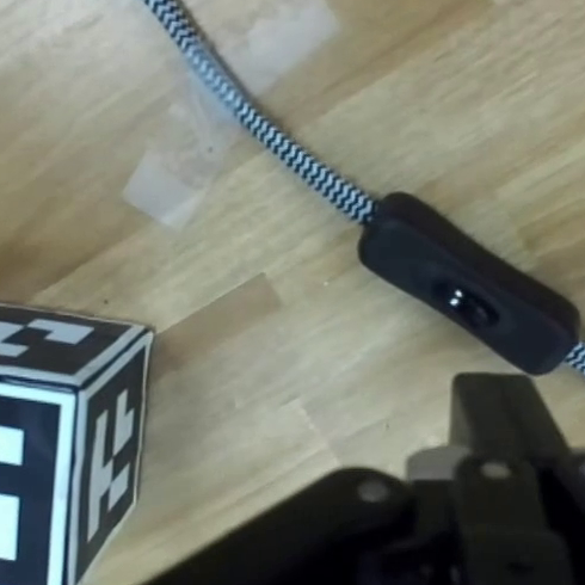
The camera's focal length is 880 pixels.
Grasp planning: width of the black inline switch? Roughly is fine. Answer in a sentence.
A gripper closing on the black inline switch needs an opening of about 2 centimeters.
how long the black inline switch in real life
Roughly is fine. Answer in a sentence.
The physical length of the black inline switch comes to roughly 6 centimeters.
